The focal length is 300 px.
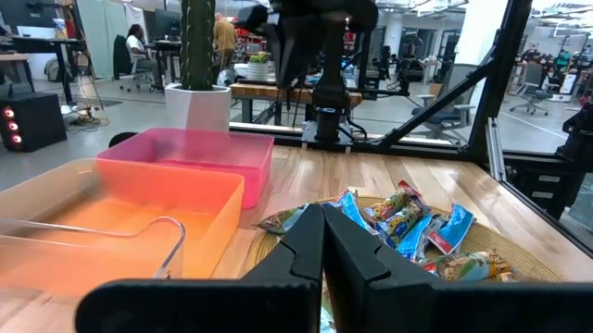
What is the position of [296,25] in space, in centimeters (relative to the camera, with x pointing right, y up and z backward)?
(-0.3, 16.0, -33.2)

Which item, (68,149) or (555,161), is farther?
(68,149)

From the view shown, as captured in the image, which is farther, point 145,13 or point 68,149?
point 145,13

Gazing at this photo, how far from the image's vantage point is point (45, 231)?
0.38 meters

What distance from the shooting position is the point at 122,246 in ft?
1.18

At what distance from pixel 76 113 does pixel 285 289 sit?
185.70 inches

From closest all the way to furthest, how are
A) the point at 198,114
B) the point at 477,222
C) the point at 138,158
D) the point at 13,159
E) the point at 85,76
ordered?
1. the point at 477,222
2. the point at 138,158
3. the point at 198,114
4. the point at 13,159
5. the point at 85,76

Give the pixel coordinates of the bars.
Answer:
(351, 209)

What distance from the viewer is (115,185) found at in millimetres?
451

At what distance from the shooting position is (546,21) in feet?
12.92

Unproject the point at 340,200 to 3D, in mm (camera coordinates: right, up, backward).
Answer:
(65, -48, -473)

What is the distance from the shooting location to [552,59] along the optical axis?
397.6 cm

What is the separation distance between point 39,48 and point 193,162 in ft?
13.71

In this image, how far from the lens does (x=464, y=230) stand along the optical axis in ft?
1.18

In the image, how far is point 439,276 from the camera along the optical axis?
1.058 feet

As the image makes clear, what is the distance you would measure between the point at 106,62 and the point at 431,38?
4.43 metres

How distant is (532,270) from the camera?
366 millimetres

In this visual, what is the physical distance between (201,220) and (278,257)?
387 millimetres
